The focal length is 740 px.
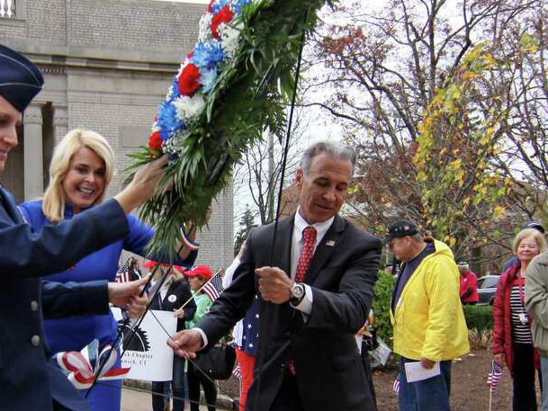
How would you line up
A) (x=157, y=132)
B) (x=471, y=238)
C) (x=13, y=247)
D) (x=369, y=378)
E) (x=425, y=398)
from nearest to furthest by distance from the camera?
1. (x=13, y=247)
2. (x=157, y=132)
3. (x=369, y=378)
4. (x=425, y=398)
5. (x=471, y=238)

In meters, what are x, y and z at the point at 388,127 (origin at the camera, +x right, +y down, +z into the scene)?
(2.89, -1.96, 18.87)

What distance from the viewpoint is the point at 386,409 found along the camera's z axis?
8.90 meters

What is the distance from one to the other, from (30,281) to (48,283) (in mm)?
840

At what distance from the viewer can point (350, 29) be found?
2146 cm

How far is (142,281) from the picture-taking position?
310 centimetres

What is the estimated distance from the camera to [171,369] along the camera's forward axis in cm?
783

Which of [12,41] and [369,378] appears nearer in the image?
[369,378]

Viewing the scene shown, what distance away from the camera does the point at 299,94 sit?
3.13 m

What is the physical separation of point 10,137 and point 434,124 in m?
13.0

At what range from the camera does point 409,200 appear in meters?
16.0

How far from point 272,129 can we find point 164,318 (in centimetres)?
479

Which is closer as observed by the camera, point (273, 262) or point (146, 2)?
point (273, 262)

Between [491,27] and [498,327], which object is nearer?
[498,327]

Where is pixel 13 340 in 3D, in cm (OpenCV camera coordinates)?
(-86, 44, 243)

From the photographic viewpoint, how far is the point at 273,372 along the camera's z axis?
3459 mm

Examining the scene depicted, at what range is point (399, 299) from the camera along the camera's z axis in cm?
663

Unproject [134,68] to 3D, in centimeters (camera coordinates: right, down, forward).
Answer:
(-412, -402, 2244)

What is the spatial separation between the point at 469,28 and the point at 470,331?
11.2m

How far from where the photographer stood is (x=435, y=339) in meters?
6.12

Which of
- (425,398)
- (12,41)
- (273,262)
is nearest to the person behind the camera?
(273,262)

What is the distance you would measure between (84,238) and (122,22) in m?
21.9

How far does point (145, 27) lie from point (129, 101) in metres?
2.42
